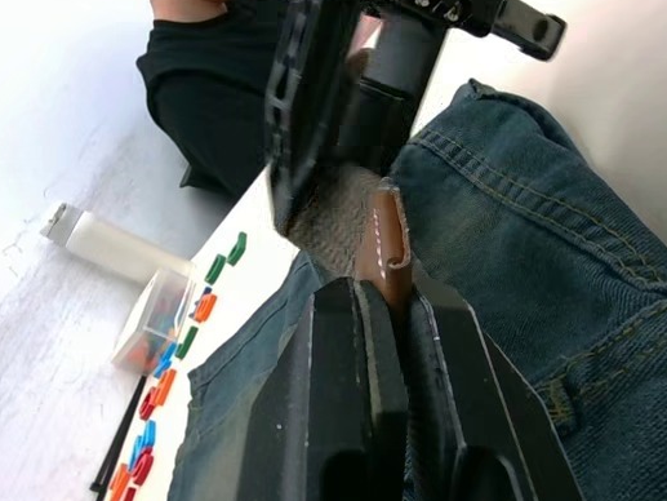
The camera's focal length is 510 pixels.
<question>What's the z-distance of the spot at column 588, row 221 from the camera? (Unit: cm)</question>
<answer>16.4cm</answer>
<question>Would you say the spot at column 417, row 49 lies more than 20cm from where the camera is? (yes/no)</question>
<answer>No</answer>
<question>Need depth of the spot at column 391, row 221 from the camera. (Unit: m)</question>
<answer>0.087m</answer>
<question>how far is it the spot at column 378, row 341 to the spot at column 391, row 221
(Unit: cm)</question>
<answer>2.5cm</answer>
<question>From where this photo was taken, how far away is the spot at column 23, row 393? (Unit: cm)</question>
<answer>61.6cm</answer>
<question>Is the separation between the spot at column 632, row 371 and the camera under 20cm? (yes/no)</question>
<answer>Yes</answer>
